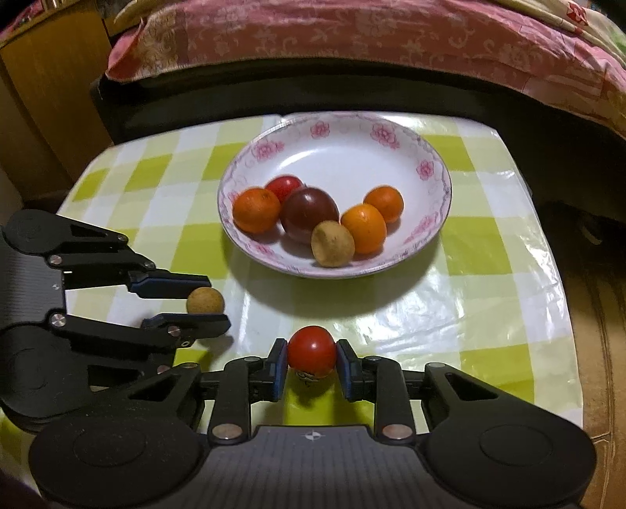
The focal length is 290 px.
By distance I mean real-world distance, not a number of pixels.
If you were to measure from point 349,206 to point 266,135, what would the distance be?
10.9 centimetres

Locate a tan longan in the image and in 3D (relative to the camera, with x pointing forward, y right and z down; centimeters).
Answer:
(333, 243), at (17.0, 0.9, -2.0)

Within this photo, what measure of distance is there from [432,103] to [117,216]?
379 millimetres

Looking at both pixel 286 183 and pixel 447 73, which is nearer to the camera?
pixel 286 183

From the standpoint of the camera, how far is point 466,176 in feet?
0.786

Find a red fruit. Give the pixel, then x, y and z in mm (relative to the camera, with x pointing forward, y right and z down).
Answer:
(285, 186), at (212, -24, -68)

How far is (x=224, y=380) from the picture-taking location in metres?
0.083

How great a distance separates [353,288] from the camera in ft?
0.661

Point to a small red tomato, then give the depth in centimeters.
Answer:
[312,351], 14.1 centimeters

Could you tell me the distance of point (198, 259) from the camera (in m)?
0.227

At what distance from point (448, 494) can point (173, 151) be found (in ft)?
1.257

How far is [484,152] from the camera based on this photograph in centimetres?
25.1

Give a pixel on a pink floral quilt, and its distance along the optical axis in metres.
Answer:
(352, 35), 0.229 metres

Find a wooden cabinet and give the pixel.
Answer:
(42,90)

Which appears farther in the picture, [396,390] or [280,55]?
[280,55]

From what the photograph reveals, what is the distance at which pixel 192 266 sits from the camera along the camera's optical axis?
0.734 feet

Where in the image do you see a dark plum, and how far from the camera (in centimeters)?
(308, 213), 18.7 centimeters

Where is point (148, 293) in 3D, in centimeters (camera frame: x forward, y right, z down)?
(15.6, -10.3, 1.1)

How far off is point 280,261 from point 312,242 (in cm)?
2.4

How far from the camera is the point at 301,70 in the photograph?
0.271 metres

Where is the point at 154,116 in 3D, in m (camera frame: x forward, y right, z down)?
(0.320, -0.233, -0.228)

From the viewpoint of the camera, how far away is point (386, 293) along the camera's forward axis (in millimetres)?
197
